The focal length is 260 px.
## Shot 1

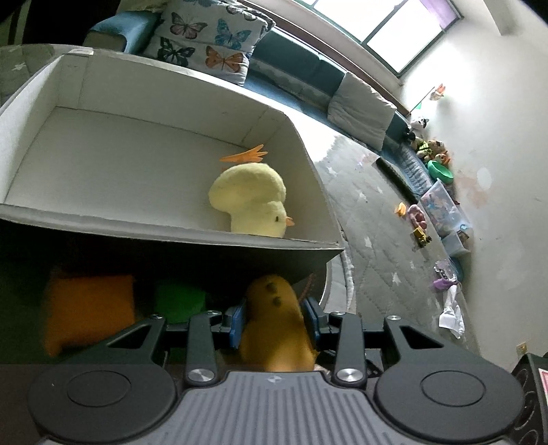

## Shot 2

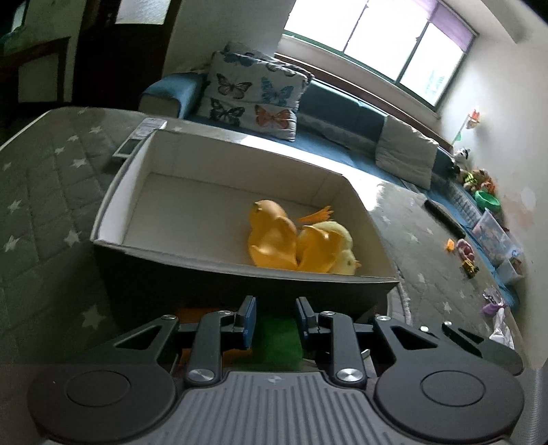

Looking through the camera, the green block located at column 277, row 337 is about 0.20 m away.
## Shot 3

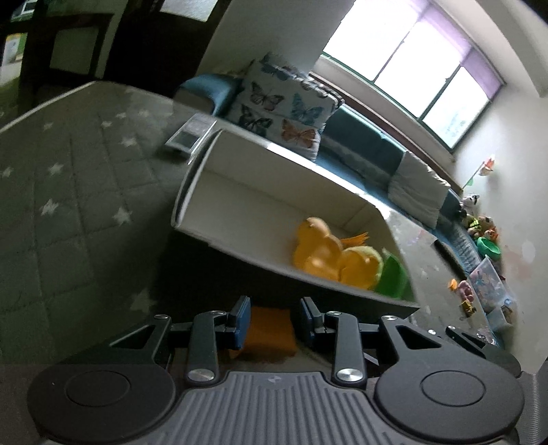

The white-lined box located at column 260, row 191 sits 0.37 m from the camera.
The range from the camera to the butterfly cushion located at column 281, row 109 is 1.43 m.
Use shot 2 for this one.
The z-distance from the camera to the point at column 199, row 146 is 0.30 m.
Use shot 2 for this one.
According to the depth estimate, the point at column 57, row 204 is 0.23 m from the camera.
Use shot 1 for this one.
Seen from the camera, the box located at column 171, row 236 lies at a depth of 0.12 m.
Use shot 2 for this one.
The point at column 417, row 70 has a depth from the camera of 2.05 m.
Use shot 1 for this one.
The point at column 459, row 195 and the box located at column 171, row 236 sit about 2.38 m from each other.
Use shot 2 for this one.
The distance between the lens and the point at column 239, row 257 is 0.27 m.
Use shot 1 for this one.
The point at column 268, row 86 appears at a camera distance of 1.49 m.
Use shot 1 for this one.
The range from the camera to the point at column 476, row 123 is 1.58 m.
